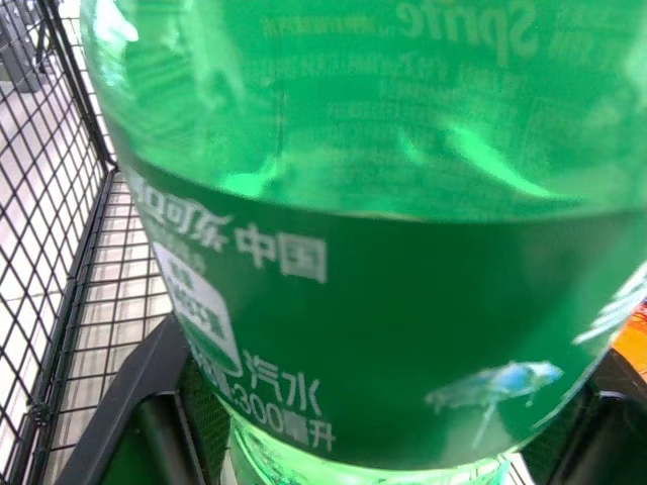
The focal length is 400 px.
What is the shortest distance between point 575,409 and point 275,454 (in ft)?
0.163

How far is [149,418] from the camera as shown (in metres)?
0.061

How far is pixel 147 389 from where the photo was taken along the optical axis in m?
0.061

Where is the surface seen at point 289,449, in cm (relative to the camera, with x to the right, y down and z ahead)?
(-0.5, 3.2, 6.2)

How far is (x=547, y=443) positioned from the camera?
0.230ft

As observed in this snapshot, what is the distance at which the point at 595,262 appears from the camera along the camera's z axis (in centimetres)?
4.5

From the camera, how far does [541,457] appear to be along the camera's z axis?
0.236ft

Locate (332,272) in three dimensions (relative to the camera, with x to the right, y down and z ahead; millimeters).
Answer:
(1, 3, 45)

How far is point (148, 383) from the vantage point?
2.43 inches

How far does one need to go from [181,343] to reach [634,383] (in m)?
0.073

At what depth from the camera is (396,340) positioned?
4.9 centimetres

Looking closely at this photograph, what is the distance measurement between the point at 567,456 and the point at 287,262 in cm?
6.1

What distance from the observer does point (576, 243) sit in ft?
0.140

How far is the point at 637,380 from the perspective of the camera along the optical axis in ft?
0.200

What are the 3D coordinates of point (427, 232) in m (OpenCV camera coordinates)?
(0.010, -0.001, 0.040)

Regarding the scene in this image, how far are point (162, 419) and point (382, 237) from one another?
4.7 centimetres

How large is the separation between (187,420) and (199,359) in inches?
0.44
